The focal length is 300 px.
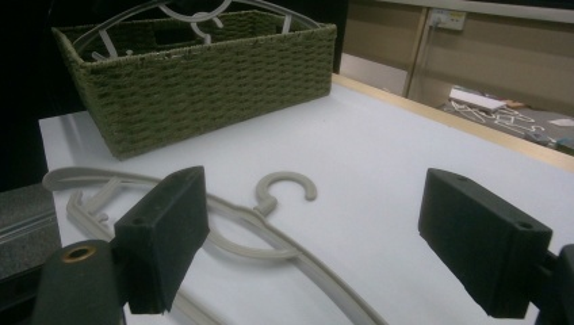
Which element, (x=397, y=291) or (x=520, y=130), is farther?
(x=520, y=130)

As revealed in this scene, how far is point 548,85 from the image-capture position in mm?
1322

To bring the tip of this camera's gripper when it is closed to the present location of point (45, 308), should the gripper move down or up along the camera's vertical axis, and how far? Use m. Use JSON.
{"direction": "down", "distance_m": 0.017}

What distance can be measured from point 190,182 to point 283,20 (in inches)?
22.75

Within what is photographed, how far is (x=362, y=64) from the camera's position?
2.07 meters

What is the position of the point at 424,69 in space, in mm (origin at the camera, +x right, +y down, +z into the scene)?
(821, -551, 1742)

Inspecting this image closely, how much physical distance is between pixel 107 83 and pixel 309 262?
28.5cm

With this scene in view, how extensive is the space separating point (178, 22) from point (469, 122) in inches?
22.15

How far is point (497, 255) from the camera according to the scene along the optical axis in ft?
0.23

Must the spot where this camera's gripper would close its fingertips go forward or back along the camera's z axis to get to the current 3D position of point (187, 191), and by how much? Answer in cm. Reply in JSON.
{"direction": "back", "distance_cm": 3.0}

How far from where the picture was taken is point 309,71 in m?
0.50

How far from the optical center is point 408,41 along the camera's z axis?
1728mm

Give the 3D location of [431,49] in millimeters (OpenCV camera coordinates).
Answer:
(818, -639, 1653)

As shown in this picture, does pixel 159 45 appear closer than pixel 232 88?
No

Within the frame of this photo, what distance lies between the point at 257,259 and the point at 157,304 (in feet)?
0.61

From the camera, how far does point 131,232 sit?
2.50 inches

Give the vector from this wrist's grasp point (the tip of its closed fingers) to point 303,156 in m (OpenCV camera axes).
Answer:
(0.014, -0.014, 0.268)

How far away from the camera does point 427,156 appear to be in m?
0.38

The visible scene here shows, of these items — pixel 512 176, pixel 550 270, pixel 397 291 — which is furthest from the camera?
pixel 512 176

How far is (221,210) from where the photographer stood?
0.974ft

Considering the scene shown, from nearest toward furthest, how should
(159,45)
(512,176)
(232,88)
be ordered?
1. (512,176)
2. (232,88)
3. (159,45)

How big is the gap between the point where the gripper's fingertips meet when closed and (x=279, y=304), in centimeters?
14.4

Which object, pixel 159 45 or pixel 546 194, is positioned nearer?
pixel 546 194

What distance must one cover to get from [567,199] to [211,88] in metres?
0.44

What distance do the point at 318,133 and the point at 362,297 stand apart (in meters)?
0.26

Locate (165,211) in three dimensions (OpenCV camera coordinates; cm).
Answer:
(-2.9, 1.2, 7.0)

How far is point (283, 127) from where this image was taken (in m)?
0.45
